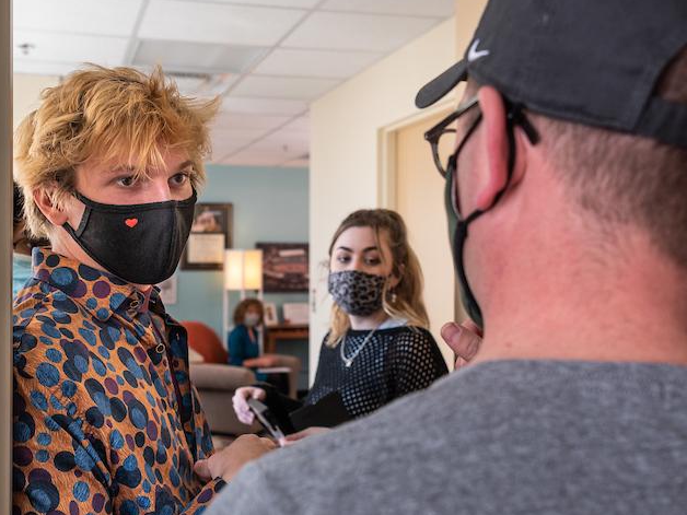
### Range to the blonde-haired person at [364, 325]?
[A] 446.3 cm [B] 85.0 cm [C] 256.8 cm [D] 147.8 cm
C

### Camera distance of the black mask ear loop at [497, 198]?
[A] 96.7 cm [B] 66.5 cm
B

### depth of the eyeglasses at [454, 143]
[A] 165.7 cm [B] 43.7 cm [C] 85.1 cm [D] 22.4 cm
C

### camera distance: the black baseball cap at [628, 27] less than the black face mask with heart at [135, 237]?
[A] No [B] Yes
B

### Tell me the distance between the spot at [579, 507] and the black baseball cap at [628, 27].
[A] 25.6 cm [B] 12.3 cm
A

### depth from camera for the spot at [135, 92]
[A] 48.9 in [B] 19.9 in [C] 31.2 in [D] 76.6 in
A

